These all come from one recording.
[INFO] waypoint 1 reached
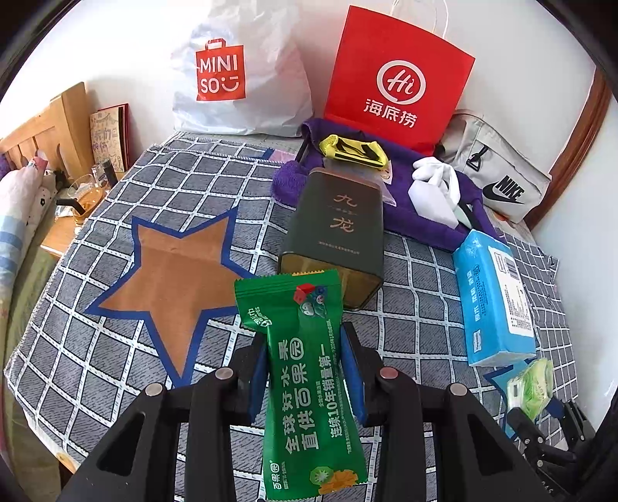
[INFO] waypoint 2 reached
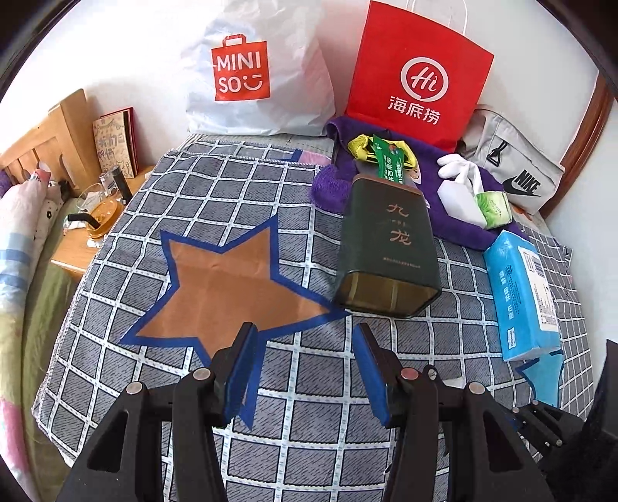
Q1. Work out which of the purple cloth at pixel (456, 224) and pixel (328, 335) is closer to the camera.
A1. pixel (328, 335)

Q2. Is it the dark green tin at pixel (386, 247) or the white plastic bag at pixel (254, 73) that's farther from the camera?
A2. the white plastic bag

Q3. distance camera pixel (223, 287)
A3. around 20.1 centimetres

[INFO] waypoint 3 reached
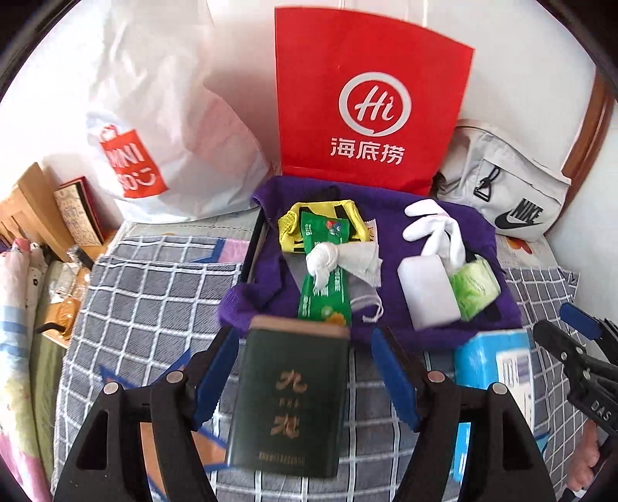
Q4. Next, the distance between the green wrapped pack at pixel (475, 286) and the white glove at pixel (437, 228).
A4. around 8.6 centimetres

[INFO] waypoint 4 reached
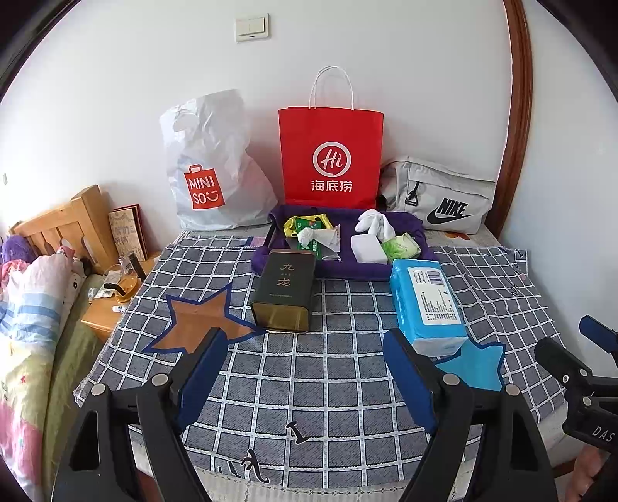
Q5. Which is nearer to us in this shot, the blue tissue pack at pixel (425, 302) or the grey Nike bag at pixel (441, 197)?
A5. the blue tissue pack

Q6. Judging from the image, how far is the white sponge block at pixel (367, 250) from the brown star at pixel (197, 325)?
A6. around 32.9 centimetres

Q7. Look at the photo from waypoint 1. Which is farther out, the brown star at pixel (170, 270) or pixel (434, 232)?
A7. pixel (434, 232)

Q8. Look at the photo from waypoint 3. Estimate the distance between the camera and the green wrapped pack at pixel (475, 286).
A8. around 22.8 centimetres

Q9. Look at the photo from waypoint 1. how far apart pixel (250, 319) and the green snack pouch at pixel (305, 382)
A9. around 3.8 centimetres

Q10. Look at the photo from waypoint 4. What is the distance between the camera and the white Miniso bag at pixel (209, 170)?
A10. around 42.2 centimetres

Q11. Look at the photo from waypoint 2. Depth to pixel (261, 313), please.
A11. around 19.5 centimetres

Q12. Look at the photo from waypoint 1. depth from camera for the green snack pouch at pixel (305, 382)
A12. around 9.0 centimetres

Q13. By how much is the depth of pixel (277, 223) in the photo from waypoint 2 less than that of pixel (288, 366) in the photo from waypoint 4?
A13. 4.8 centimetres

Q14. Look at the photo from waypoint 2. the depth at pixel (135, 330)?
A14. around 16.5 centimetres

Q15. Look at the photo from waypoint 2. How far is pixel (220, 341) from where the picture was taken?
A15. around 17.7 centimetres

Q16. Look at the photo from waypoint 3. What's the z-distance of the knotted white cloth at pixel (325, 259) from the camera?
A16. around 22.7 centimetres

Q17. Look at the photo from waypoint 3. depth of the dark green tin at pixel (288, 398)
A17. around 14.5 centimetres

